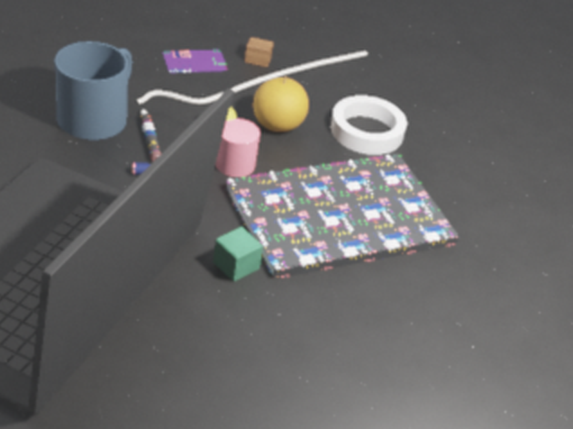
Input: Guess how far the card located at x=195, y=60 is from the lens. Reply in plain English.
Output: Looking through the camera, the card located at x=195, y=60 is about 1.48 m away.
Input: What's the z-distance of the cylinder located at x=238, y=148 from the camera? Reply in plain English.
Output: Seen from the camera, the cylinder located at x=238, y=148 lies at a depth of 1.26 m.
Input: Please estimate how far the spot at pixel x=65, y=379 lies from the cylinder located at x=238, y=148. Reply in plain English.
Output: Measured in 3D, the distance from the spot at pixel x=65, y=379 to the cylinder located at x=238, y=148 is 0.40 m.
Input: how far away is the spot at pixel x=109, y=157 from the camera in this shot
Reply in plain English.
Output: Relative to the camera, the spot at pixel x=109, y=157 sits at a depth of 1.28 m.
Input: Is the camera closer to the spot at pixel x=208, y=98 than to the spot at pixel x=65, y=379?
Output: no
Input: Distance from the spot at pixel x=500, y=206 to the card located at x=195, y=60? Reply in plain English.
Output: A straight line from the card located at x=195, y=60 to the spot at pixel x=500, y=206 would be 0.49 m long.
